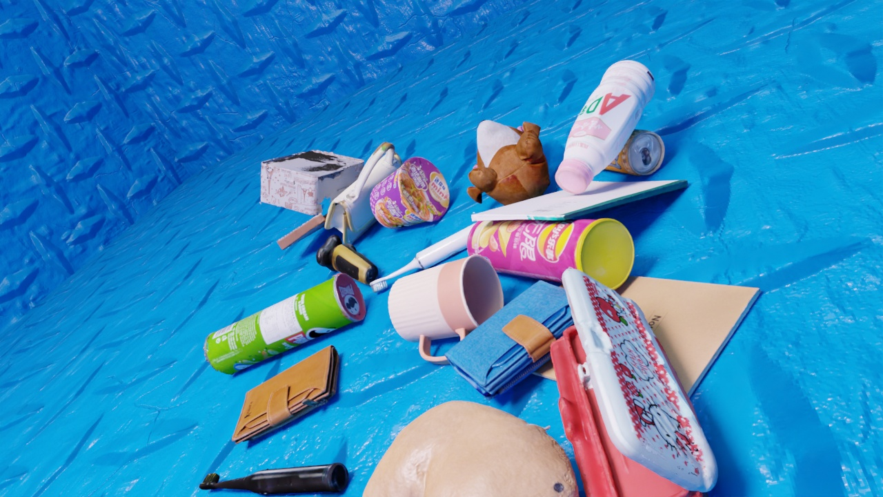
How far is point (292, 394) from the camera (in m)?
0.75
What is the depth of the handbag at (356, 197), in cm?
111.8
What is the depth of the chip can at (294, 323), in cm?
90.1
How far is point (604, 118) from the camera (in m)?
0.74
